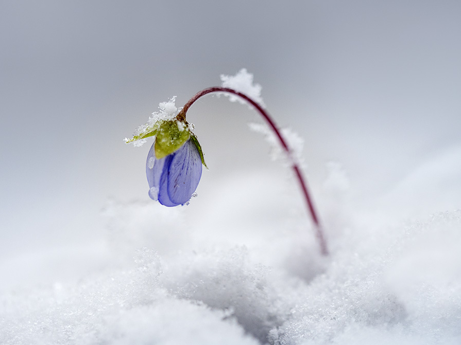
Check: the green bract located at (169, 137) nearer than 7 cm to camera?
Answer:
no
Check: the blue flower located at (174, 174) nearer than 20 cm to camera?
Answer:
yes
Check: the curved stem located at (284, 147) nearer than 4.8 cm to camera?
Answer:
no
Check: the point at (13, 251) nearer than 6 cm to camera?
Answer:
no
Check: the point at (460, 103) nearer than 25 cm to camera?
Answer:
yes
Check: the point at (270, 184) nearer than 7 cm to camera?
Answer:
no
